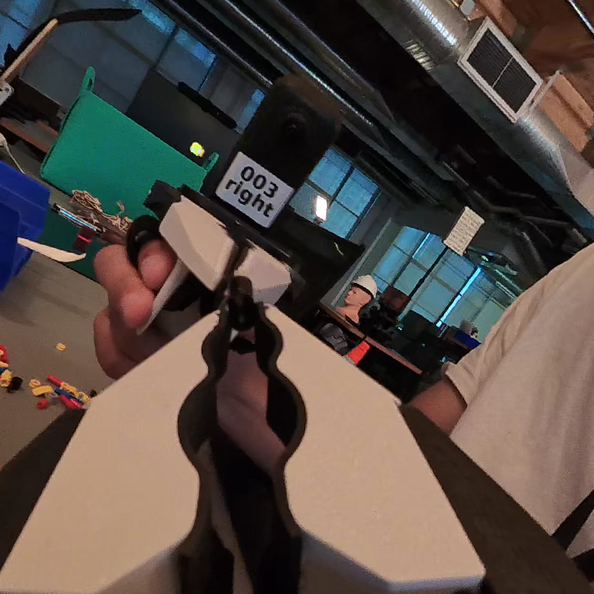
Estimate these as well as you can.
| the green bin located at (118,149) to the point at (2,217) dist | 1.01 m |
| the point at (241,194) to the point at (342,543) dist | 0.26 m |
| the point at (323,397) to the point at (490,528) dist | 0.04 m |
